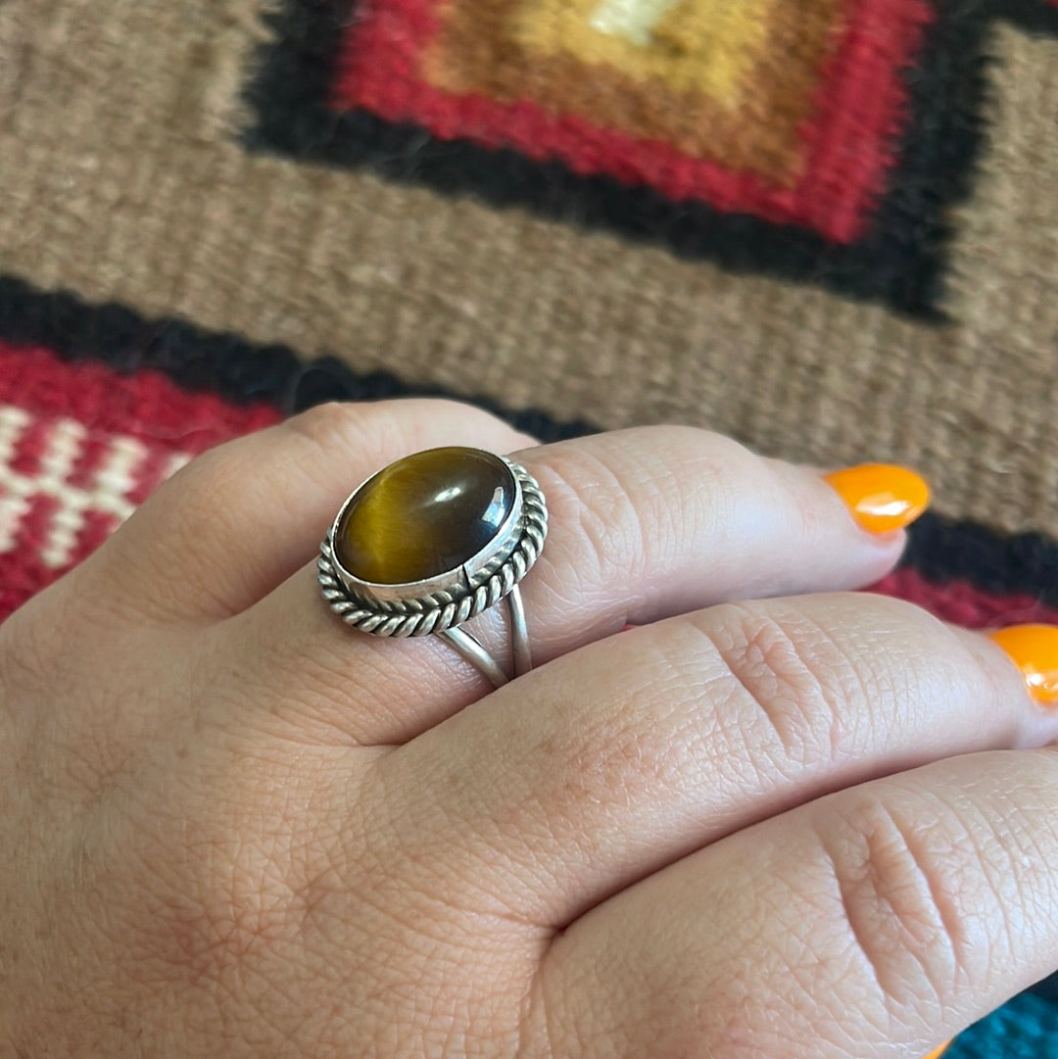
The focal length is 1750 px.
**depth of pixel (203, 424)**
Roughly 21.9 centimetres.

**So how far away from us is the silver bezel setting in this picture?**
Roughly 15.4 centimetres.

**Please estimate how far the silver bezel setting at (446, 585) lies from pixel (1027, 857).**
Roughly 5.5 centimetres.

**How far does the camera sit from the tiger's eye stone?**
Roughly 15.6 centimetres.

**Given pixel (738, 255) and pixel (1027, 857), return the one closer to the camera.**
Pixel (1027, 857).

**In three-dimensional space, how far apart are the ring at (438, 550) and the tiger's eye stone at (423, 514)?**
Roughly 0.4 centimetres.

